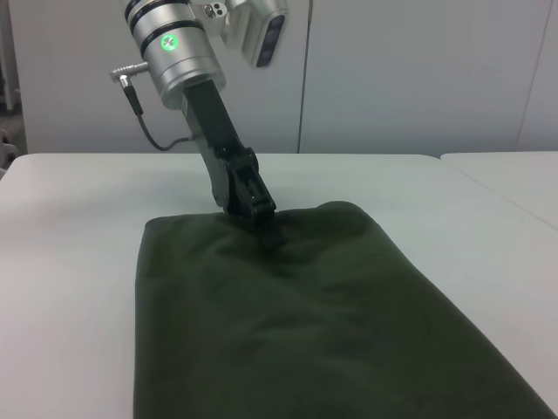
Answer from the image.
Judge whether the spot at pixel (176, 337) lies more than 0.51 m away from the camera.
No
Guess how far the shirt seen at (296, 324) is from the lens. Reply in plain English.
Looking through the camera, the shirt seen at (296, 324) is about 0.359 m away.
Distance from camera to the spot at pixel (343, 134) minus distance to the spot at pixel (339, 285): what is it? Reply in plain English.
The spot at pixel (343, 134) is more remote from the camera than the spot at pixel (339, 285) by 0.446 m.
I'd like to know the distance between the shirt seen at (296, 324) and the spot at pixel (343, 134). Reply in plain English.
The straight-line distance between the shirt seen at (296, 324) and the spot at pixel (343, 134) is 0.542 m.
Distance from the spot at pixel (446, 211) to the spot at pixel (176, 337)? Reply in plain English.
A straight line from the spot at pixel (176, 337) to the spot at pixel (446, 211) would be 0.383 m long.
